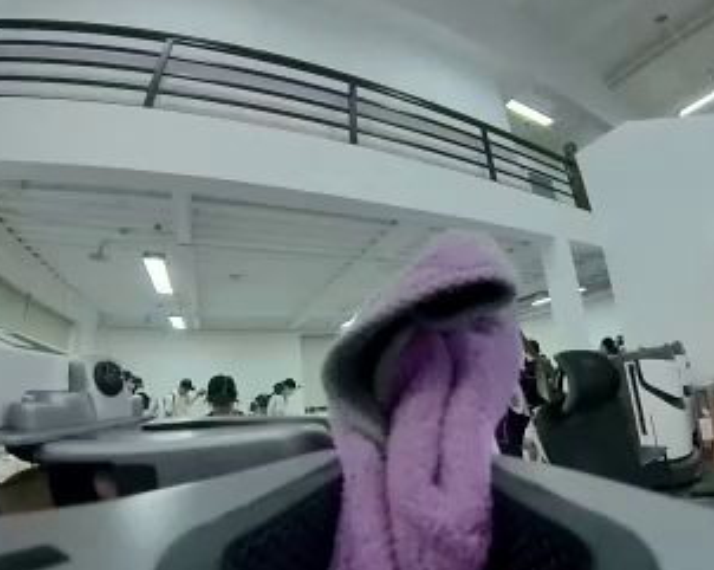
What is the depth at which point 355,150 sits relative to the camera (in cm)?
226.2

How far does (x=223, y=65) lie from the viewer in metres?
2.178

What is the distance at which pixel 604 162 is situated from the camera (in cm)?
309.6

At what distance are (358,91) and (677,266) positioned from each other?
3177 millimetres

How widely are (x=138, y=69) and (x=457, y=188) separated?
235.5 cm

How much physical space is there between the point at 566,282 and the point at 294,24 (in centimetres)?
333.5

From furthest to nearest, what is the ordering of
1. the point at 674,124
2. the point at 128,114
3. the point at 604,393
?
the point at 674,124
the point at 128,114
the point at 604,393

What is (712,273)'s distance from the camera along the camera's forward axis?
2.048m

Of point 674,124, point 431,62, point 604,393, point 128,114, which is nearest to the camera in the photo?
point 604,393

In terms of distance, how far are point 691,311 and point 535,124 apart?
428.9cm

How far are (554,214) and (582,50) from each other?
3.444 metres

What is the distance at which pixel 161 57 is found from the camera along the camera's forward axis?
196.9 centimetres

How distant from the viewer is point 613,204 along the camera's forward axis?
3.008 meters

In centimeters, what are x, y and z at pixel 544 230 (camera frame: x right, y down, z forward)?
(165.1, -48.9, 284.4)

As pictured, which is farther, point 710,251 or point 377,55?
point 377,55

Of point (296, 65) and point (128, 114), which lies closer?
point (128, 114)

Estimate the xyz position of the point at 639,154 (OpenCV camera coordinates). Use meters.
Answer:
(2.742, -1.313, 2.710)

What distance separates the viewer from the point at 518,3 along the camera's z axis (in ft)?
11.688

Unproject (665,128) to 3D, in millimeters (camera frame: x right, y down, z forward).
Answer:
(2866, -1516, 2434)

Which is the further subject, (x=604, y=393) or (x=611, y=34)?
(x=611, y=34)

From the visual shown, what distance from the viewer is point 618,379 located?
812 mm

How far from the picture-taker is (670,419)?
5.536 ft

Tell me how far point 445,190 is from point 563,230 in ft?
4.543
